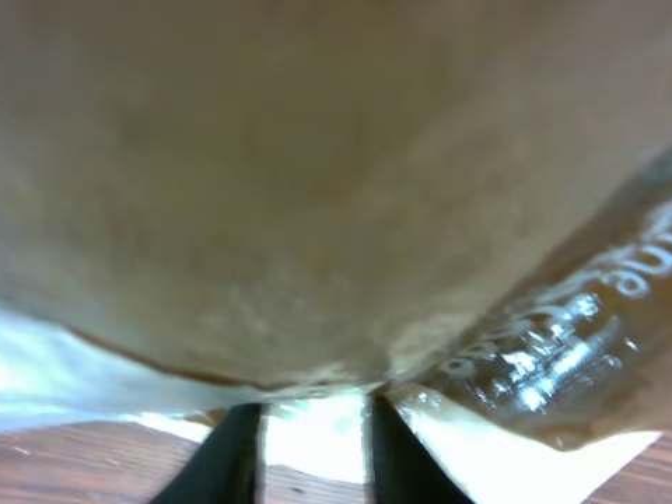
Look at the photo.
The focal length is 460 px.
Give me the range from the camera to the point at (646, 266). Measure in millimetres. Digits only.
70
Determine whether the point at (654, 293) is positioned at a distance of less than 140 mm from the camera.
Yes
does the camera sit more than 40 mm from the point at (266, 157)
Yes
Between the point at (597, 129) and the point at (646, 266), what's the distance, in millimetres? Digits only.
24
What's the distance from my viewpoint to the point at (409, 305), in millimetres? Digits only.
80
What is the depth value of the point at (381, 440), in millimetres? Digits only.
81
